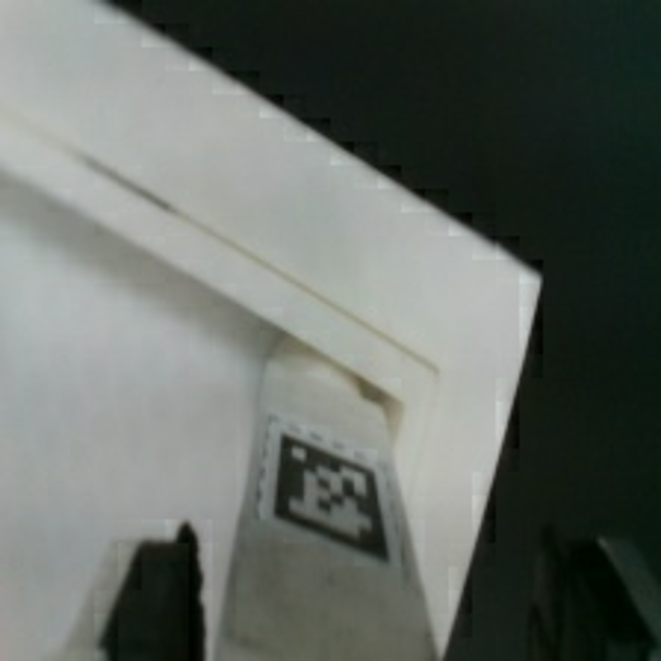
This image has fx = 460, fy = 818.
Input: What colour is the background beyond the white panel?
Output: Black
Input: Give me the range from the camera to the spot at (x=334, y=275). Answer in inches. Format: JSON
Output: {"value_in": 4.5}
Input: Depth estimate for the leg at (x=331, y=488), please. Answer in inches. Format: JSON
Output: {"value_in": 3.6}
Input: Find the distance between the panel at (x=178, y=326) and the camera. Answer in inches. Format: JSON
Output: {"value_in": 5.5}
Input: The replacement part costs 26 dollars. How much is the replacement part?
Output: 26 dollars
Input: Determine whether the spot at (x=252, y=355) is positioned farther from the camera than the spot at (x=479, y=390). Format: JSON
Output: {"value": true}
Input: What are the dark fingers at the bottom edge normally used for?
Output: Gripping
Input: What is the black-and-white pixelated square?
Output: It is a printed fiducial marker.
